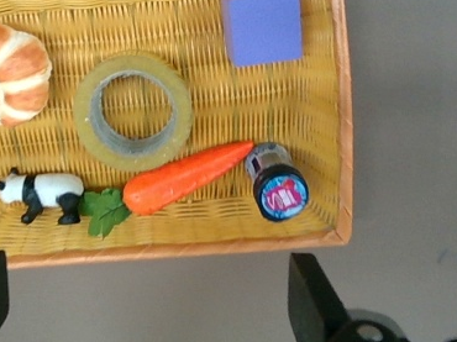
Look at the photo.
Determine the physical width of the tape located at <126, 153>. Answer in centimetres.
Looks like 11.0 centimetres.
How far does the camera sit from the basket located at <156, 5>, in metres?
About 0.473 metres from the camera.
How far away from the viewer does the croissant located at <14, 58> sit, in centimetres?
Looks like 43.5 centimetres.
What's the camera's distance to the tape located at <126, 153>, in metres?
0.459 metres from the camera.
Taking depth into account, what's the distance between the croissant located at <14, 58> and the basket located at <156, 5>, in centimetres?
Looks like 14.4 centimetres.
